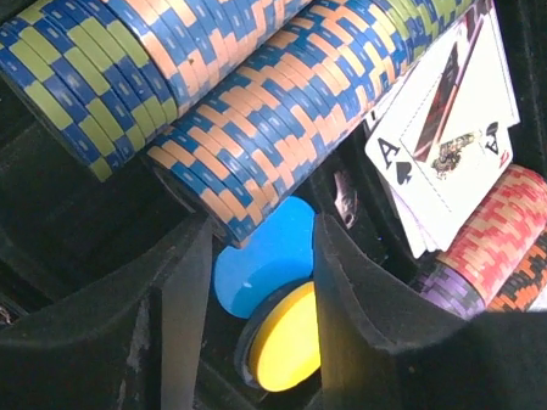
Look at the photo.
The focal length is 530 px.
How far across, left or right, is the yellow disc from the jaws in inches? Right by 0.3 inches.
